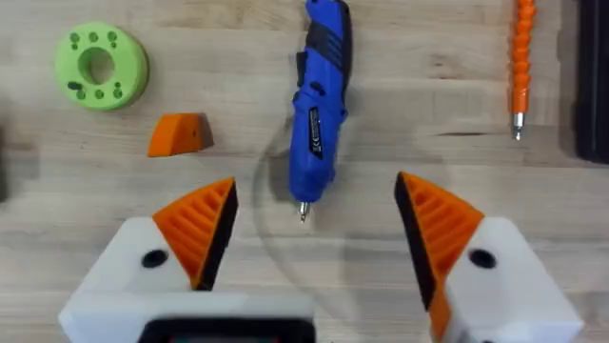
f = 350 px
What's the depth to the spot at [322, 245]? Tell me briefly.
In this image, the depth of the spot at [322, 245] is roughly 39.4 centimetres.

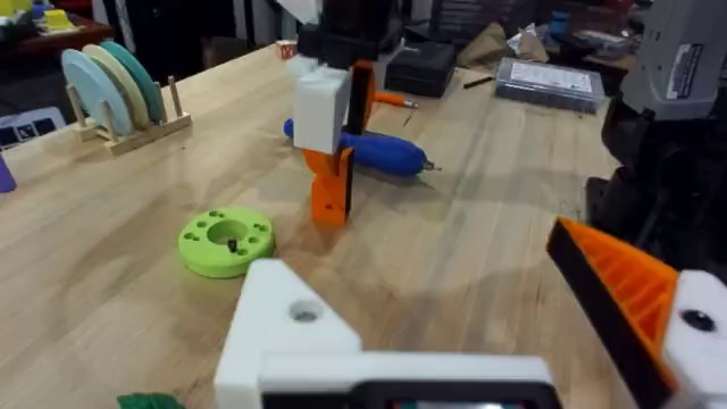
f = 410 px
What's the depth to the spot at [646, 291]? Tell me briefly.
In this image, the depth of the spot at [646, 291] is roughly 15.7 centimetres.

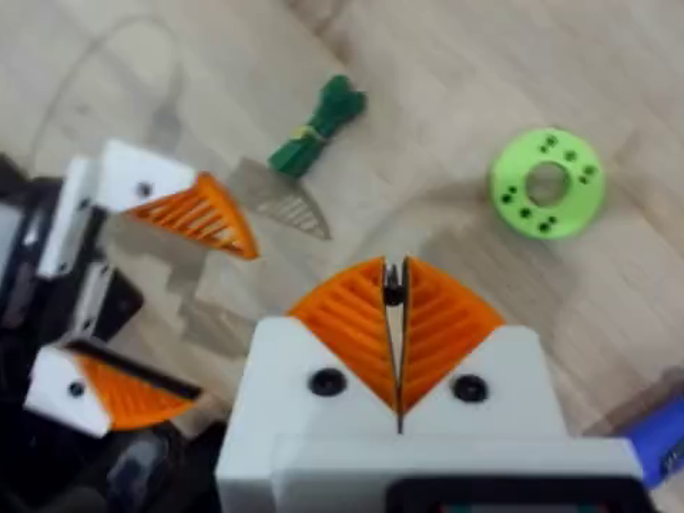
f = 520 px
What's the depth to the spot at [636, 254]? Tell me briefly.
In this image, the depth of the spot at [636, 254] is roughly 42.0 centimetres.

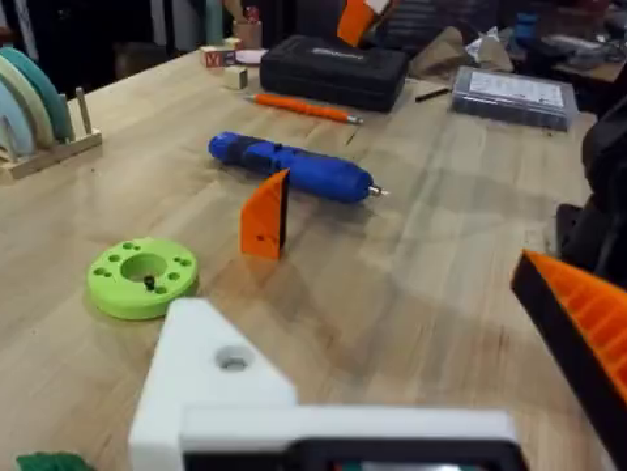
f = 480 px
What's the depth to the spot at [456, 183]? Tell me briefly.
In this image, the depth of the spot at [456, 183] is roughly 61.1 centimetres.

